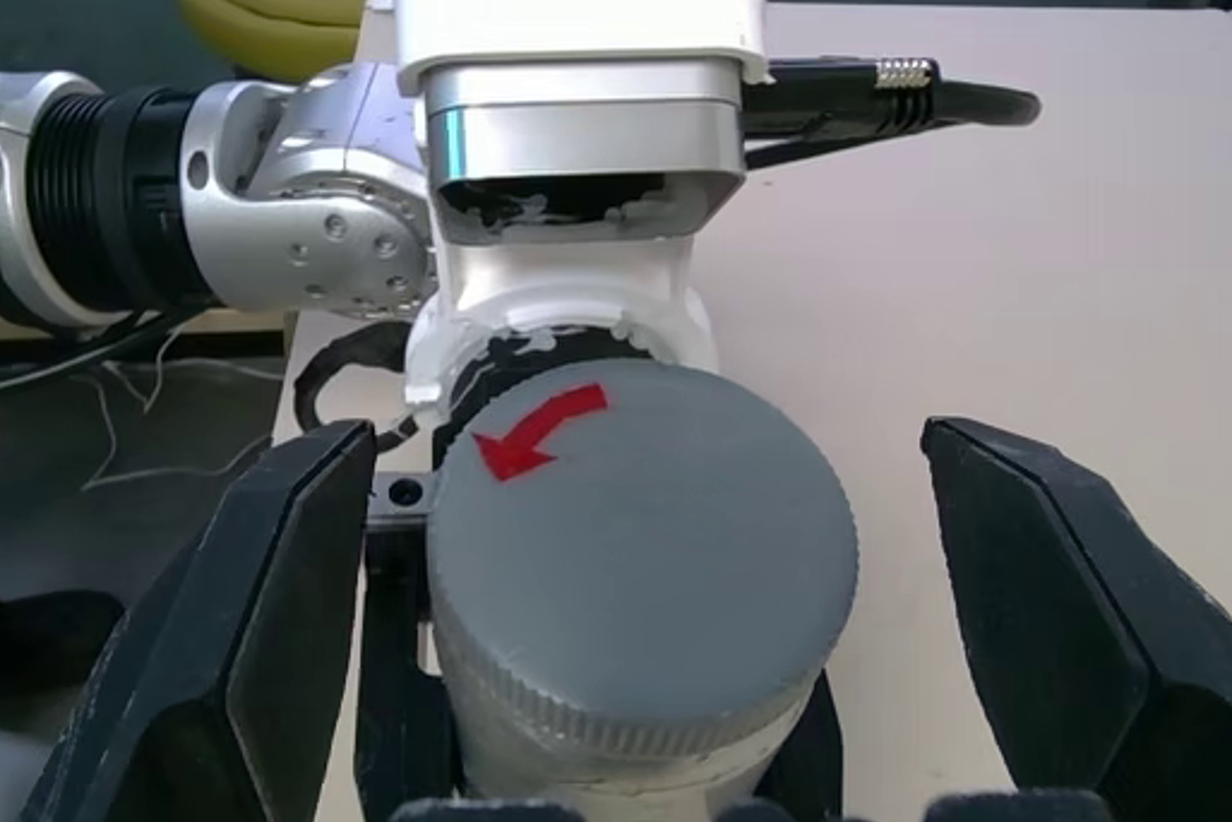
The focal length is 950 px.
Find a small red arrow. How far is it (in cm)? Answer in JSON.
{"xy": [512, 453], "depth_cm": 11.5}
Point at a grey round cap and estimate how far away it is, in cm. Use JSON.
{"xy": [642, 541], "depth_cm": 10.6}
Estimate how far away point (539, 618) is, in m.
0.10
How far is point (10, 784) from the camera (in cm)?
40.4
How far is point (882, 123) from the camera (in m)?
0.17
